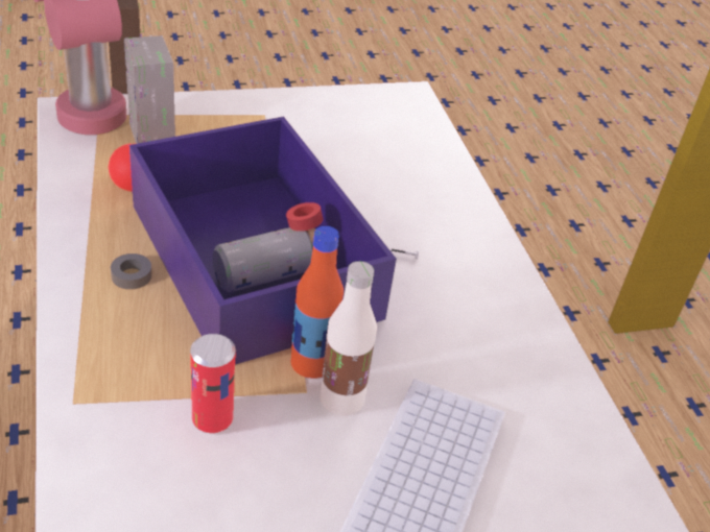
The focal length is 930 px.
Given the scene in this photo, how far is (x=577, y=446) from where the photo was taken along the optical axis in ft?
4.005

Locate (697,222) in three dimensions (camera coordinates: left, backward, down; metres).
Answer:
(-0.876, -2.375, -0.111)

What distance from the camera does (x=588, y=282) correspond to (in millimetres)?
2767

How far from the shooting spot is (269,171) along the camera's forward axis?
1.570 m

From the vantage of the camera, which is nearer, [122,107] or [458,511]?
[458,511]

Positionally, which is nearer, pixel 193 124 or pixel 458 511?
pixel 458 511

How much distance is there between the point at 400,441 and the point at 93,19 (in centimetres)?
85.9

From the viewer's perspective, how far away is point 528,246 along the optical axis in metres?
2.864

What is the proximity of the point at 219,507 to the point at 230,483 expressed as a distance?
36 mm

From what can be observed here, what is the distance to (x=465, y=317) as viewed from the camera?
4.536 feet

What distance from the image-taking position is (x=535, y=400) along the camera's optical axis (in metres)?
1.274

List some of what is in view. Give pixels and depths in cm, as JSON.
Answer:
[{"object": "can", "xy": [212, 383], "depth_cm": 110.5}, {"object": "bottle", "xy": [316, 305], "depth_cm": 116.7}, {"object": "box", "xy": [149, 88], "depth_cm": 152.6}]

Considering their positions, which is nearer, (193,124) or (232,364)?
(232,364)

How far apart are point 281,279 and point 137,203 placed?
26.9 centimetres

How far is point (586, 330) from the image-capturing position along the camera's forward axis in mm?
2610

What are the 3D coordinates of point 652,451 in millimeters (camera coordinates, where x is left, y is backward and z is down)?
(-736, -2308, 459)

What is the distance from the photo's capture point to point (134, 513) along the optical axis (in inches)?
42.36

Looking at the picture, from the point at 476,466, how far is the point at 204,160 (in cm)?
66.5
